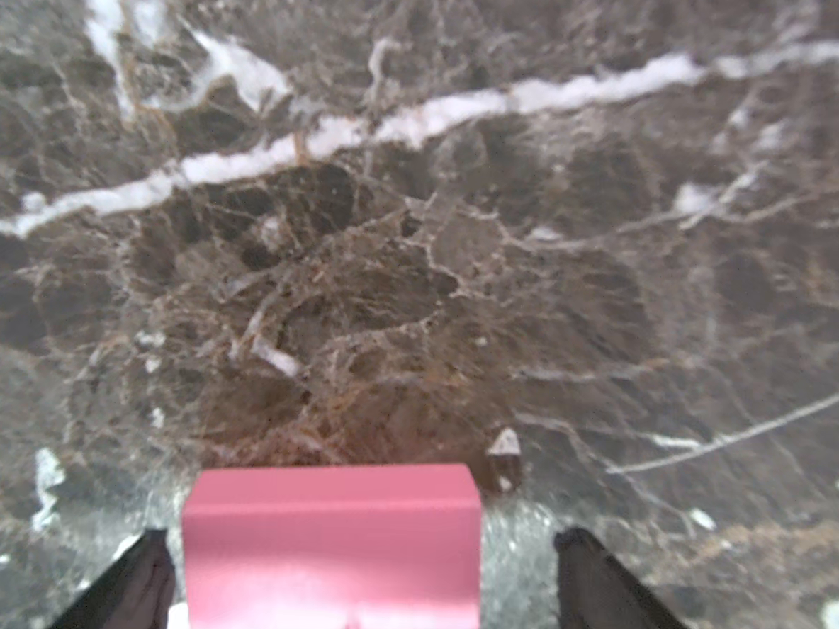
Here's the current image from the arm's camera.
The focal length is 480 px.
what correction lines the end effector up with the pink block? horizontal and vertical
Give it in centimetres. 0.9 to the left; 0.1 up
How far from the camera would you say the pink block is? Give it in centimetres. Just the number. 9.5
